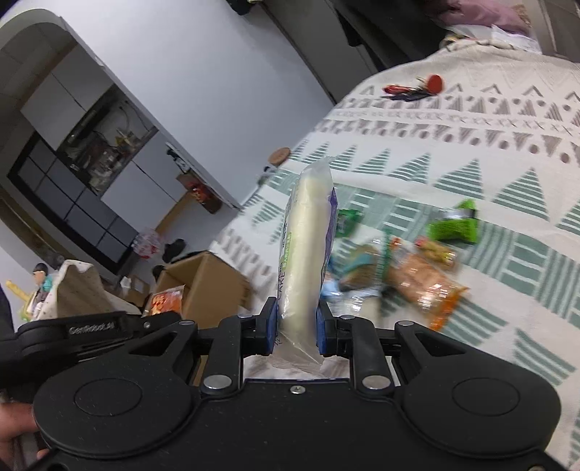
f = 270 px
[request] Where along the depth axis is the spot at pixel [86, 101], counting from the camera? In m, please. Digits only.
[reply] 1.74
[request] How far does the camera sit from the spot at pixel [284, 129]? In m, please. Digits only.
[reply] 1.57
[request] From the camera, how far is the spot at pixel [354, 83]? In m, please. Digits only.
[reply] 1.38
